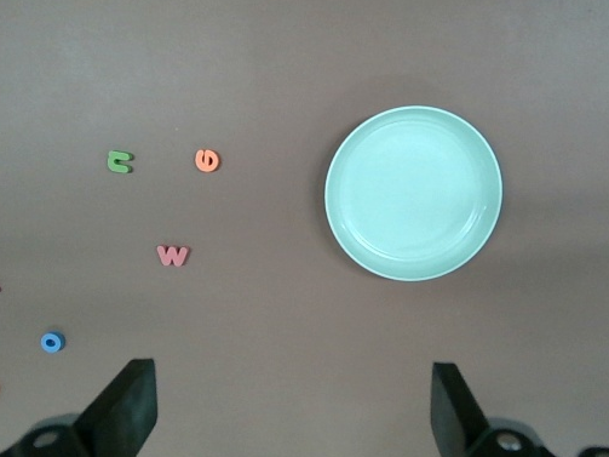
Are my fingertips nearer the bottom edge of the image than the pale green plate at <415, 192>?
Yes.
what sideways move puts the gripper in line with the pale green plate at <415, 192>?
Roughly 11.5 centimetres right for the pale green plate at <415, 192>.
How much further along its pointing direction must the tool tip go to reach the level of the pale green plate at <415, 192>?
38.2 centimetres more.
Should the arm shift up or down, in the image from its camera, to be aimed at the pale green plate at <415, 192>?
It has to go up to point at the pale green plate at <415, 192>.
